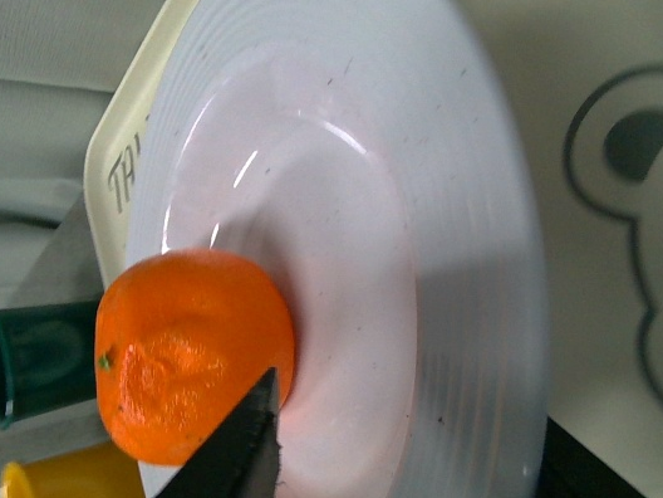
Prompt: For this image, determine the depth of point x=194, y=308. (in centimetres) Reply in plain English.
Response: The distance from the camera to point x=194, y=308 is 15.4 centimetres.

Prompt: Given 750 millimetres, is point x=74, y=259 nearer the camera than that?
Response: Yes.

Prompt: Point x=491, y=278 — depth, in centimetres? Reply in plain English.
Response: Along the camera's viewing axis, point x=491, y=278 is 8.6 centimetres out.

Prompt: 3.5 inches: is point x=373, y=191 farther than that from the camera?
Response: Yes.

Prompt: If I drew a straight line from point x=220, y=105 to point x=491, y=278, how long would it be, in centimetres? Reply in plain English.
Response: Going straight from point x=220, y=105 to point x=491, y=278 covers 13.2 centimetres.

